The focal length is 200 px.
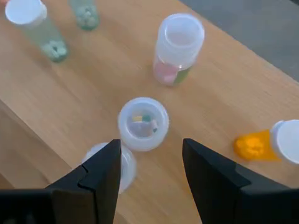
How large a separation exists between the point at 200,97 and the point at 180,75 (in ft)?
0.113

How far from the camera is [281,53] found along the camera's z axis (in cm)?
131.2

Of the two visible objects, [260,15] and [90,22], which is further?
[260,15]

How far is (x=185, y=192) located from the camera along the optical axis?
6.74 inches

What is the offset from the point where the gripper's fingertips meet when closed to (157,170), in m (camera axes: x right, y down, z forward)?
(0.004, 0.031, 0.065)

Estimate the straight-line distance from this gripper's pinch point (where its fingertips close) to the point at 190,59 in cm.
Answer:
7.1

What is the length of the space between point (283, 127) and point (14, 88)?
0.221m

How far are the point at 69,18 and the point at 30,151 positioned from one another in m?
0.221

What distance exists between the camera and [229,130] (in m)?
0.183

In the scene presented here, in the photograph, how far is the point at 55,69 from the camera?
0.190 metres

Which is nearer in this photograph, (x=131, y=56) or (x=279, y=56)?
(x=131, y=56)

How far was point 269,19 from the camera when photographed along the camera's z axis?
1362mm

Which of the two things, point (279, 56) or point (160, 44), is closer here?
point (160, 44)

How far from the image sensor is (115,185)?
87 millimetres

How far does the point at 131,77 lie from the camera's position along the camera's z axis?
19.1cm

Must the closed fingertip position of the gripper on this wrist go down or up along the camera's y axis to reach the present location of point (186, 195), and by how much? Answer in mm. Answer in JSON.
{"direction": "down", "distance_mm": 51}

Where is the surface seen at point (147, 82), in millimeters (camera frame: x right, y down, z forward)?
(-2, -28, 191)

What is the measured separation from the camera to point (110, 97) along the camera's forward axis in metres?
0.186

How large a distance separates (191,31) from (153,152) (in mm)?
101

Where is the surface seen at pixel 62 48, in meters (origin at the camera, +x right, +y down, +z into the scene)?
(-0.083, -0.061, 0.186)

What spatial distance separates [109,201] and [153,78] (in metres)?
0.135

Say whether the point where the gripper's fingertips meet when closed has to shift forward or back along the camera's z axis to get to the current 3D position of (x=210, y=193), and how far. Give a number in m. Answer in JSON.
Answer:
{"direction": "back", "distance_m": 0.032}

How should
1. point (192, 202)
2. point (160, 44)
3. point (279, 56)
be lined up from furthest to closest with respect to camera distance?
point (279, 56), point (192, 202), point (160, 44)

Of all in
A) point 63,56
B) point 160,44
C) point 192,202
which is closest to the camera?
point 160,44

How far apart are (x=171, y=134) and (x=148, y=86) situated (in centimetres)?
4.9

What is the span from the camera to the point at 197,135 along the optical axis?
0.181 metres

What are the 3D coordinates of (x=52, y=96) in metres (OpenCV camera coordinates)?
(-0.092, -0.014, 0.185)
